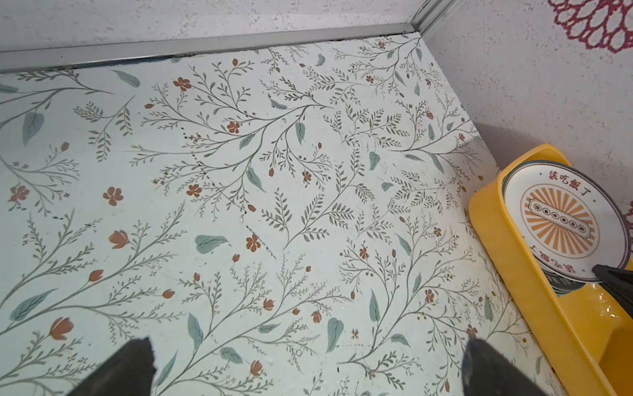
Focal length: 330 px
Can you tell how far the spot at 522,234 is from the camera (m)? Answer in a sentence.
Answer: The spot at 522,234 lies at roughly 0.501 m from the camera.
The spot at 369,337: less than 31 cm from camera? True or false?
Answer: False.
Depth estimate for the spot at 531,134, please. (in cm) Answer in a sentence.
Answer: The distance between the lens and the spot at 531,134 is 62.8 cm.
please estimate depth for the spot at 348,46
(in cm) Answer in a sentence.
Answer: The spot at 348,46 is at a depth of 53.7 cm.
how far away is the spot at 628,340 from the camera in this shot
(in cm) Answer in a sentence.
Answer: Looking through the camera, the spot at 628,340 is about 57.8 cm away.
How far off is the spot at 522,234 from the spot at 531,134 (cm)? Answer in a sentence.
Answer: As the crow flies, the spot at 531,134 to the spot at 522,234 is 23.1 cm.
